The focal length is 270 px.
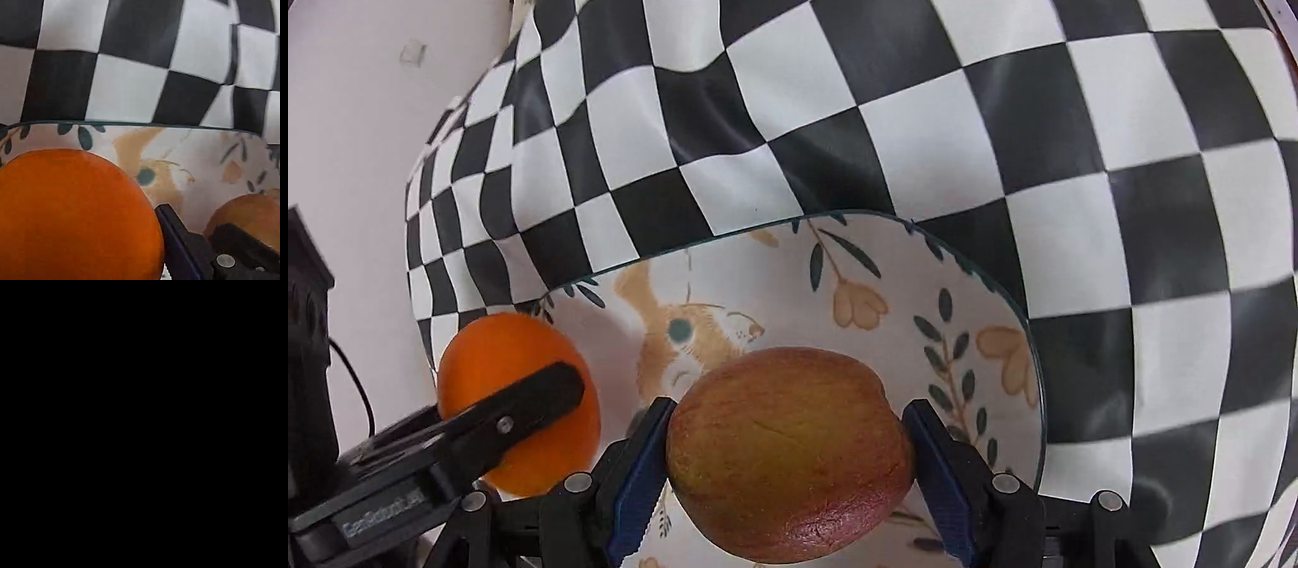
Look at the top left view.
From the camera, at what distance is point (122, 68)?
0.476 feet

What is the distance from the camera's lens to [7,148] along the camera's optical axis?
0.122 meters

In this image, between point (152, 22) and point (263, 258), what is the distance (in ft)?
0.443

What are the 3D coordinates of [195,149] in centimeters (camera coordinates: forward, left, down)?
(18.2, -3.9, 0.7)

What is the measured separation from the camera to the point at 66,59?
4.89 inches

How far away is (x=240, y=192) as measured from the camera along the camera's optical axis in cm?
20.3

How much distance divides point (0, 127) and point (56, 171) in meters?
0.059

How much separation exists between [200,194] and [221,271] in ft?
0.358

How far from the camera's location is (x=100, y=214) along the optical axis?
0.274 ft

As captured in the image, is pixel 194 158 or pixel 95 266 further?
pixel 194 158

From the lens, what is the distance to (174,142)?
0.172 metres

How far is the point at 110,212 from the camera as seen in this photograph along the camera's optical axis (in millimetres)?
86

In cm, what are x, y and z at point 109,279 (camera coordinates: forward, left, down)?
(7.8, 0.8, 4.5)

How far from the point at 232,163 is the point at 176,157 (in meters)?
0.056

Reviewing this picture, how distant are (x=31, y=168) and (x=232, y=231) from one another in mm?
115

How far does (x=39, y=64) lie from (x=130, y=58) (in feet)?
0.169

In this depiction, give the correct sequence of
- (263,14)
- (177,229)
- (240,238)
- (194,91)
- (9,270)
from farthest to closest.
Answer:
(263,14) → (194,91) → (240,238) → (177,229) → (9,270)

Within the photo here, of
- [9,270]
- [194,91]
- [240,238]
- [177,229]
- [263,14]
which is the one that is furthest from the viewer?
[263,14]

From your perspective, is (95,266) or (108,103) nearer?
(95,266)

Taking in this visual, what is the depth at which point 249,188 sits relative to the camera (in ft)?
0.684

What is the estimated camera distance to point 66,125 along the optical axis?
0.136 m

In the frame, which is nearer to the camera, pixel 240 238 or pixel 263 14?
pixel 240 238

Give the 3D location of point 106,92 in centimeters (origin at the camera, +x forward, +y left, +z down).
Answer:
(14.6, 1.9, -2.7)
